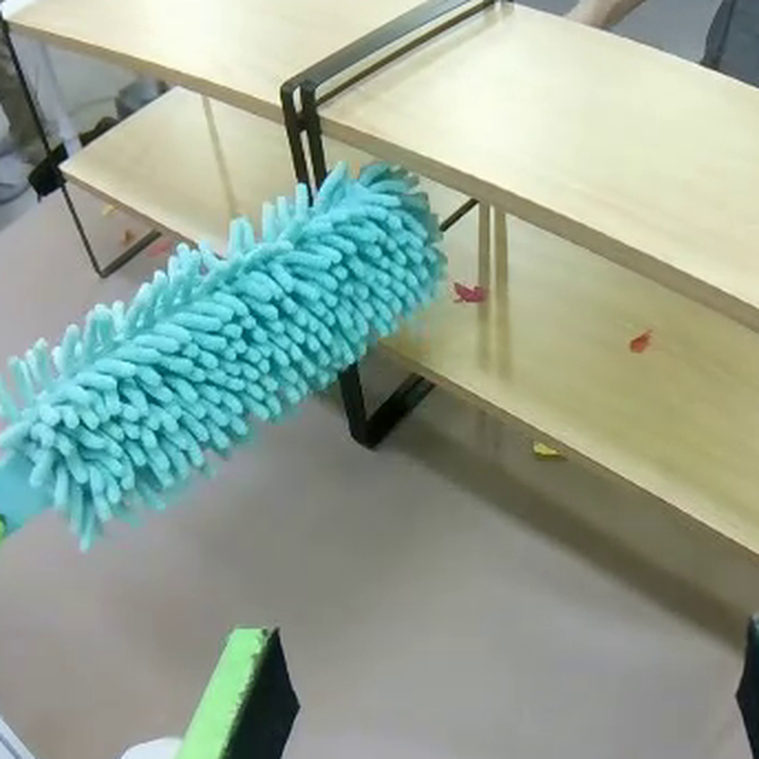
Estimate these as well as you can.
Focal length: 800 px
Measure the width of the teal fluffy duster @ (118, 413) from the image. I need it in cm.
10.3
